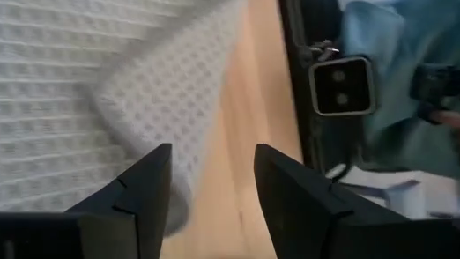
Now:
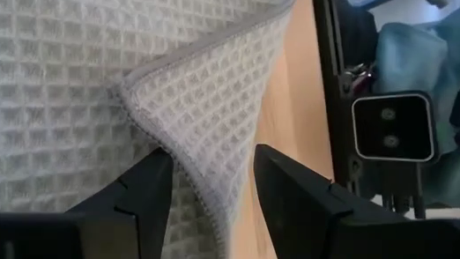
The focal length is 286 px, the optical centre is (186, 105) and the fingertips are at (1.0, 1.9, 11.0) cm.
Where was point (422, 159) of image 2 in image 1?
[365, 110]
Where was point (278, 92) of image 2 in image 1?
[246, 62]
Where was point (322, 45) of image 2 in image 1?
[284, 20]
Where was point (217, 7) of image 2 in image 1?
out of view
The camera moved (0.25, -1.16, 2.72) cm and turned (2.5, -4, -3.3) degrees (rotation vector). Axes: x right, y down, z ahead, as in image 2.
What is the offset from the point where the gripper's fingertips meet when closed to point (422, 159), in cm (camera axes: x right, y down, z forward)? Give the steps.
In image 1: (365, 110)
Lens distortion: small
With the camera's turn undone = (365, 110) rotated by (-2.5, 4, 3.3) degrees = (394, 134)
Disparity in x = 394 − 422 = -28 px
Pixels from centre = 394 − 186 = 208 px
Depth = (focal length × move right − pixels from centre × move ahead) ÷ disparity = (286 × 0.25 − 208 × 2.72) ÷ (-28) = (71.5 − 565.76) ÷ (-28) = -494.26 ÷ (-28) = 17.7 cm
Right of the camera ≈ 14.8 cm
Down from the camera ≈ 3.4 cm
Offset = (right, down, depth) − fingertips = (14.8, 3.4, 17.7) − (1.0, 1.9, 11.0) = (13.8, 1.5, 6.7) cm
Would closing now pinch that exact spot? no
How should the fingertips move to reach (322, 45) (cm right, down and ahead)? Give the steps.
In image 1: (284, 20)
Lens distortion: small
With the camera's turn undone = (284, 20) rotated by (-2.5, 4, 3.3) degrees = (310, 38)
Disparity in x = 310 − 322 = -12 px
Pixels from centre = 310 − 186 = 124 px
Depth = (focal length × move right − pixels from centre × move ahead) ÷ disparity = (286 × 0.25 − 124 × 2.72) ÷ (-12) = (71.5 − 337.28) ÷ (-12) = -265.78 ÷ (-12) = 22.1 cm
Right of the camera = (x − centre x) × depth ÷ focal length = (322 − 186) × 22.1 ÷ 286 = 10.5 cm
Down from the camera = (y − centre y) × depth ÷ focal length = (45 − 105) × 22.1 ÷ 286 = -4.6 cm
Offset = (right, down, depth) − fingertips = (10.5, -4.6, 22.1) − (1.0, 1.9, 11.0) = (9.5, -6.5, 11.1) cm
Would closing now pinch that exact spot? no
